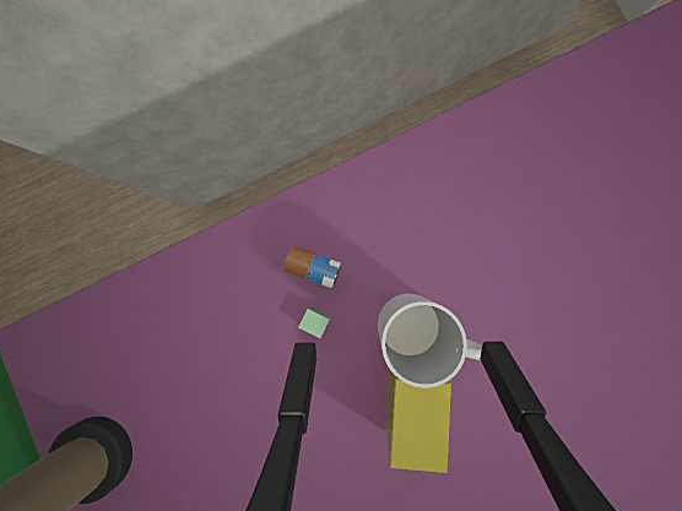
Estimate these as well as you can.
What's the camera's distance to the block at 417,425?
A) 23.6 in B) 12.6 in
B) 12.6 in
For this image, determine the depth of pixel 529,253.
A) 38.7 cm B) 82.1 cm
A) 38.7 cm
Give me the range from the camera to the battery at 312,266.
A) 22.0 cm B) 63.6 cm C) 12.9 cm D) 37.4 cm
D) 37.4 cm
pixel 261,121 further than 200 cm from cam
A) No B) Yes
A) No
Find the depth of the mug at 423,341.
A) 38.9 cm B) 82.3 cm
A) 38.9 cm
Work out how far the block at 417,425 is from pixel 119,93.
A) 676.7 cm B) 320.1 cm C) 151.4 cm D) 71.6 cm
D) 71.6 cm
